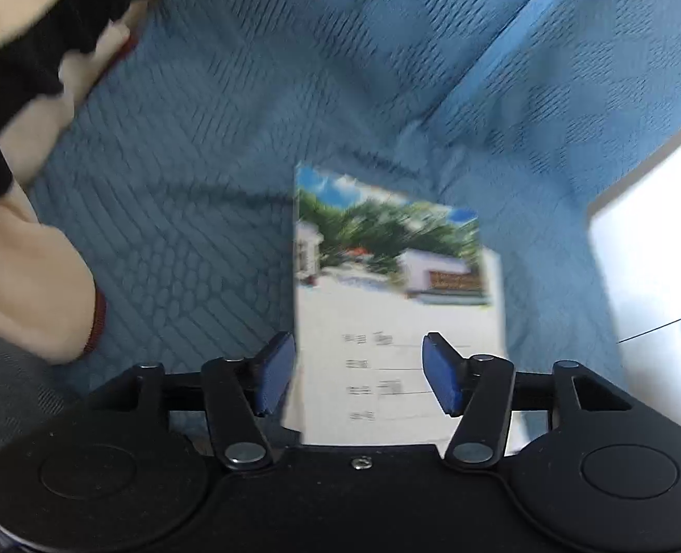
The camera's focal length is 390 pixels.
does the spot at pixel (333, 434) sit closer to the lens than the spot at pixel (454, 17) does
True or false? true
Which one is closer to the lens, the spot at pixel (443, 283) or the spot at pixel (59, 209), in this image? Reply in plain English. The spot at pixel (59, 209) sits closer.
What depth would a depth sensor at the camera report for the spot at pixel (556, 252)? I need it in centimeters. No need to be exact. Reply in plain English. 49 centimetres, roughly.
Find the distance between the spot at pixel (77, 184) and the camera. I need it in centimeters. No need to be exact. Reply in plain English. 24 centimetres or so.
